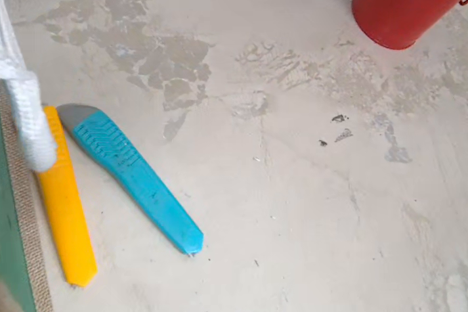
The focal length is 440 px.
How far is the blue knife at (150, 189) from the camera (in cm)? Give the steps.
Actual size ≈ 16.0 cm
Edges: (68, 104), (203, 244)
Size in the image = sqrt((203 - 68)^2 + (244 - 104)^2) = 194 px
Distance = focal length * actual size / size in the image = 440 * 16.0 / 194 = 36.3 cm
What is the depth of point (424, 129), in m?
0.50
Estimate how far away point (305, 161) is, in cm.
43.5
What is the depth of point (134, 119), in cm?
40.1
